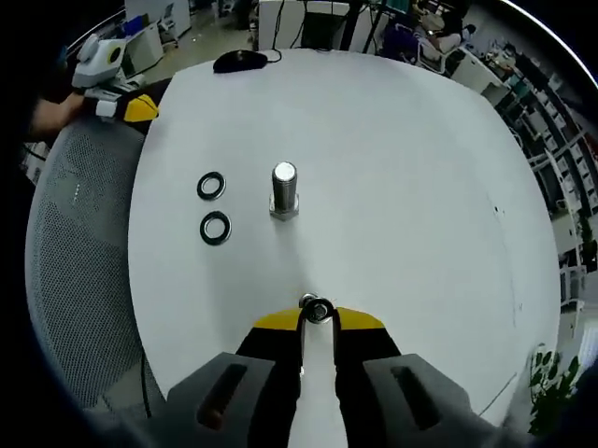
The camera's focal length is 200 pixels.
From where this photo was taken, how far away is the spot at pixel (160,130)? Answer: Approximately 22.4 cm
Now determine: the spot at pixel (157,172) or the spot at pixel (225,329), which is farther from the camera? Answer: The spot at pixel (157,172)
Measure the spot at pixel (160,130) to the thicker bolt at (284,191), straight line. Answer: Approximately 26.6 cm
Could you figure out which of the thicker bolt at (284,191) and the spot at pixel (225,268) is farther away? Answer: The spot at pixel (225,268)
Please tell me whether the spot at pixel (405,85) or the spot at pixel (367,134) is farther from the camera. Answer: The spot at pixel (405,85)
